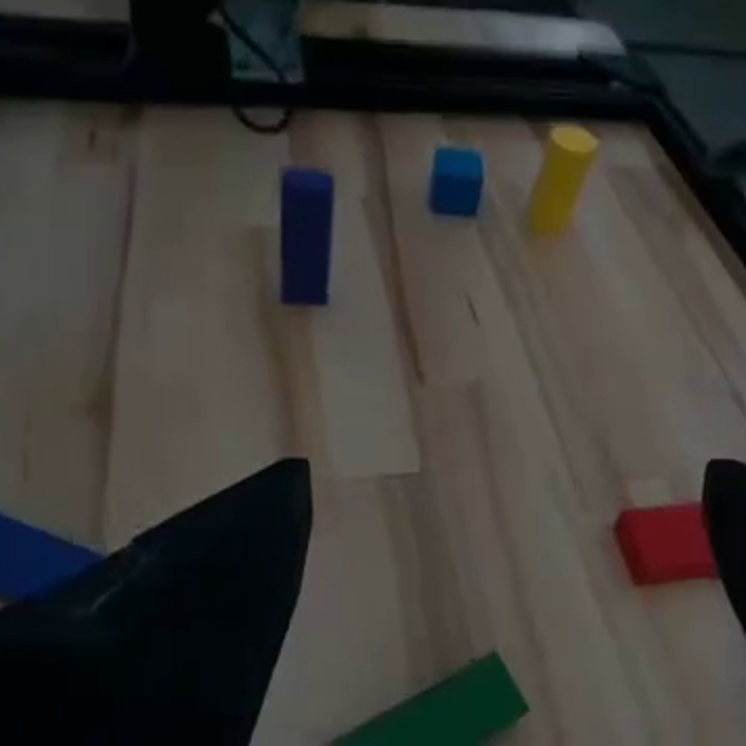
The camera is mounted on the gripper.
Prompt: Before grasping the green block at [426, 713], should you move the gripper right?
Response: no

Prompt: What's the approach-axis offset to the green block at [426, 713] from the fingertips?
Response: around 8 centimetres

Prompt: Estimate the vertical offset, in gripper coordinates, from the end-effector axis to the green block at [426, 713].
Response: down 14 centimetres

